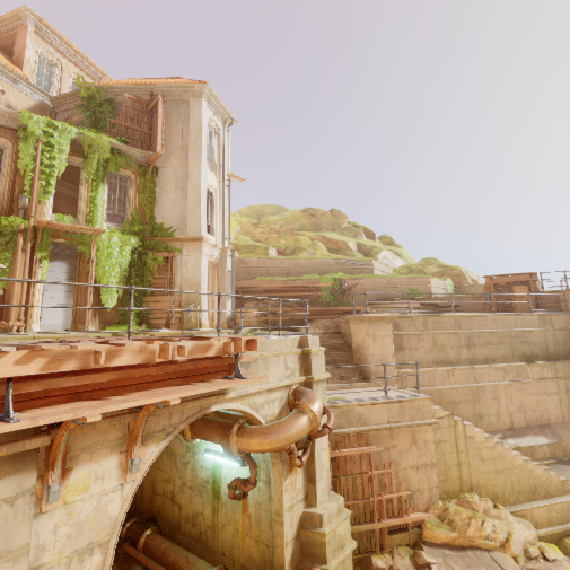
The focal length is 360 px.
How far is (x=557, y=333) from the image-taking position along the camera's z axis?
17.5m

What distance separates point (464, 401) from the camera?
15165 millimetres

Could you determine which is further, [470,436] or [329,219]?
[329,219]

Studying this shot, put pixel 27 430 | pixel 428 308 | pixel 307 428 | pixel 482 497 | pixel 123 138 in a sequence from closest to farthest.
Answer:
pixel 27 430 → pixel 307 428 → pixel 482 497 → pixel 123 138 → pixel 428 308

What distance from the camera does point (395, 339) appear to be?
48.4 feet

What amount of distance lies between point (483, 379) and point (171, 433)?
13.8 meters

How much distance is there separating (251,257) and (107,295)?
31.4 feet

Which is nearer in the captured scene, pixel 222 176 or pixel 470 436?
pixel 470 436

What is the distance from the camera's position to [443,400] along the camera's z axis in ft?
48.8

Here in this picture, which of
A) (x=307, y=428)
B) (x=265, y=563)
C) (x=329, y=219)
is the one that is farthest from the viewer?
(x=329, y=219)

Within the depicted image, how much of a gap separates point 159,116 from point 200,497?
16.3m

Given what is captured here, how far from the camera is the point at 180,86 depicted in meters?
18.1

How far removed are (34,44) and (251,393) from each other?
22652 millimetres

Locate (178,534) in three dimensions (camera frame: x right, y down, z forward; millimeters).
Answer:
(-2970, 6844, 10406)

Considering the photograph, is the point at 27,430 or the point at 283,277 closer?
the point at 27,430

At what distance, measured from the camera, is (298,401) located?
822cm

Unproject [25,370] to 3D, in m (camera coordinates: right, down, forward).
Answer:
(-2.85, 0.93, 3.89)

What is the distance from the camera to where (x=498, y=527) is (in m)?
11.2

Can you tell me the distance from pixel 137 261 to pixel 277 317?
7569 mm

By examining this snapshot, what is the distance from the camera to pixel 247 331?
59.2 feet

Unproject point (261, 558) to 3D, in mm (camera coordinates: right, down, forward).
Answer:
(-575, 6160, 8701)

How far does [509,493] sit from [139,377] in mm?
12266

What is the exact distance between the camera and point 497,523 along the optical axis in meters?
11.2
